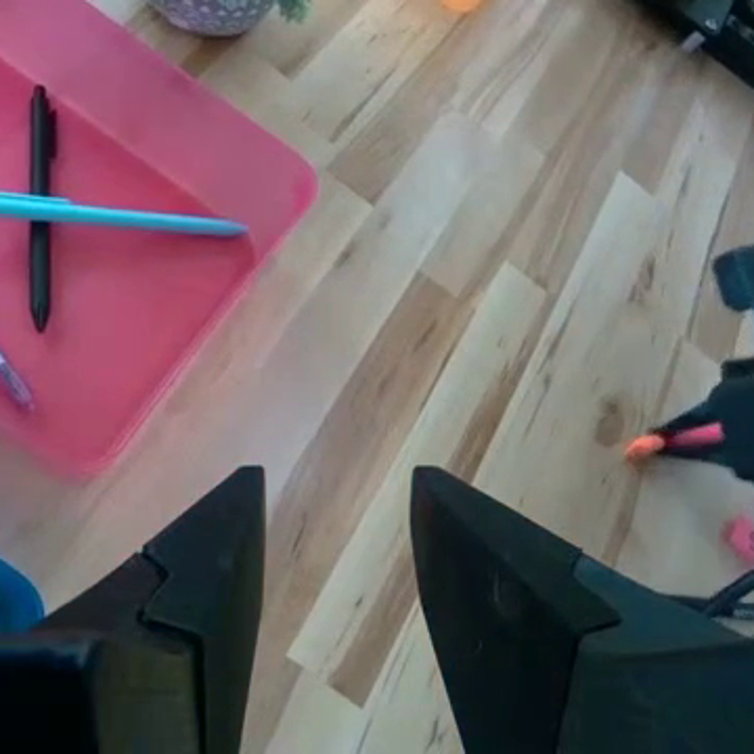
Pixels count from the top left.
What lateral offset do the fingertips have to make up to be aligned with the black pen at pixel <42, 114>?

14.3 cm left

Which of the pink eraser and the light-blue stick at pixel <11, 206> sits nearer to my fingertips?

the light-blue stick

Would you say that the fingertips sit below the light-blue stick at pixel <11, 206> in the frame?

yes

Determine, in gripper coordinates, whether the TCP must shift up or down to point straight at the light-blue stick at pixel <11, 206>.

up

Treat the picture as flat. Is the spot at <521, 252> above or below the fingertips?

above

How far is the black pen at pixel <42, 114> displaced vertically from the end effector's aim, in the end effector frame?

6.8 cm up

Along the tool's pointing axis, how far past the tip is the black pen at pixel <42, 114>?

29.6 cm

